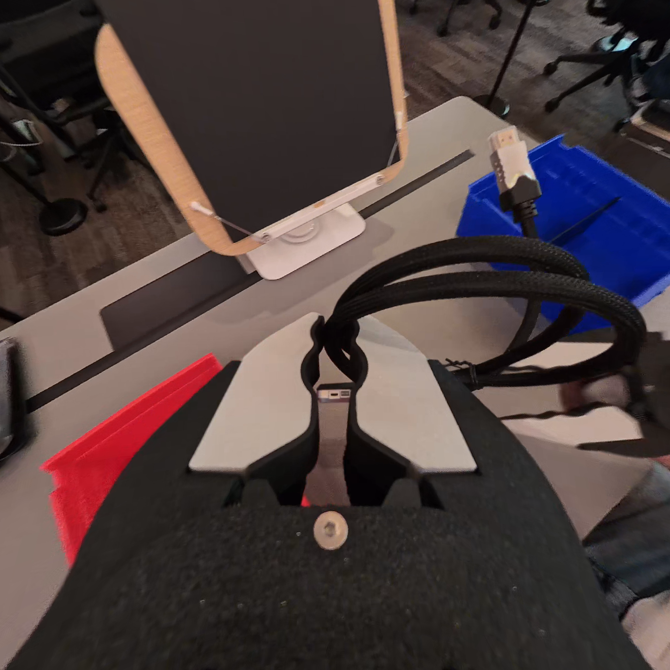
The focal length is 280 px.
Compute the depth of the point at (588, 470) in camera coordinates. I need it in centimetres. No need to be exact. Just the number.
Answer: 38
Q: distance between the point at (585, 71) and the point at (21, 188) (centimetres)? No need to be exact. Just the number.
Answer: 356
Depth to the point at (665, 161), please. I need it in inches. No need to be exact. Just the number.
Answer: 43
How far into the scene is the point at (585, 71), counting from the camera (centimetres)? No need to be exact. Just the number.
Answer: 183
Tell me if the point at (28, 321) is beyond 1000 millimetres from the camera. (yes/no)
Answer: No
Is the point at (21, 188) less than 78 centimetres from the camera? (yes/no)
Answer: No
